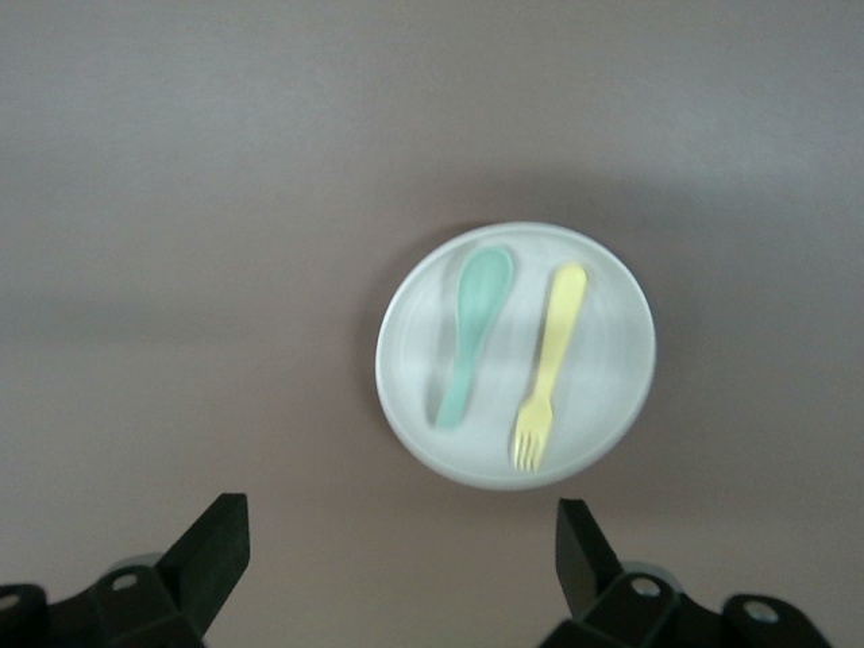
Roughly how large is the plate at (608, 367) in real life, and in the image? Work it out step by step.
Actual size ~ 20.2 cm
Edge pixels: (375, 356), (654, 356)
Size in the image = 654 - 375 = 279 px
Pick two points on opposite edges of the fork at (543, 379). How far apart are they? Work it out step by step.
Actual size ~ 16.4 cm
Edge pixels: (522, 468), (573, 263)
Size in the image = sqrt((573 - 522)**2 + (468 - 263)**2) = 211 px
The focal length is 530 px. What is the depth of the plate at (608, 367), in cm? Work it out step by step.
Depth = focal length * actual size / size in the image = 530 * 20.2 / 279 = 38.4 cm
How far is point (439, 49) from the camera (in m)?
0.322
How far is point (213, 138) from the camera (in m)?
0.330
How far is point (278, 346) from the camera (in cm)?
37.4
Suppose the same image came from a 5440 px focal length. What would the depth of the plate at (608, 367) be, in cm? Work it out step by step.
Depth = focal length * actual size / size in the image = 5440 * 20.2 / 279 = 393.9 cm
